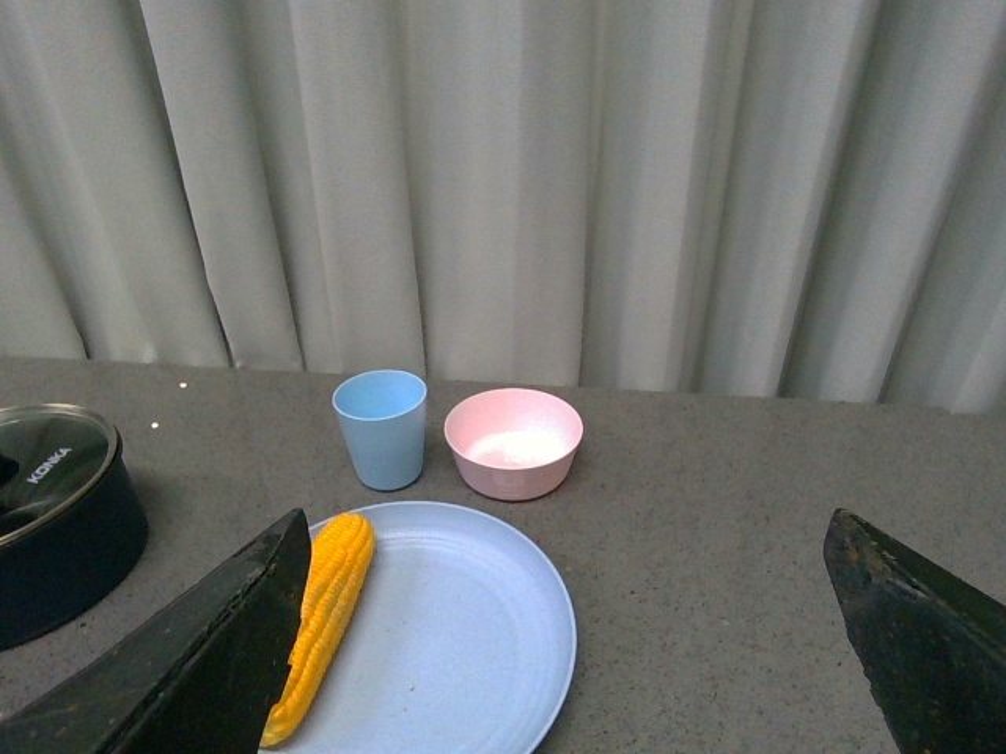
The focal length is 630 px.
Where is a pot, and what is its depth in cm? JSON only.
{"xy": [71, 511], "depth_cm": 40.0}
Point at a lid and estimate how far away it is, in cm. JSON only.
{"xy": [57, 448], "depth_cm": 48.9}
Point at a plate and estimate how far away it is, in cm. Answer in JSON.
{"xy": [456, 658], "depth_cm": 39.2}
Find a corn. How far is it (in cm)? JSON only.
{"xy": [343, 545], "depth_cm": 42.2}
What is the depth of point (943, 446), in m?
0.592
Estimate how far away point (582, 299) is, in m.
0.656
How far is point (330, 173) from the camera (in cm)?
57.7
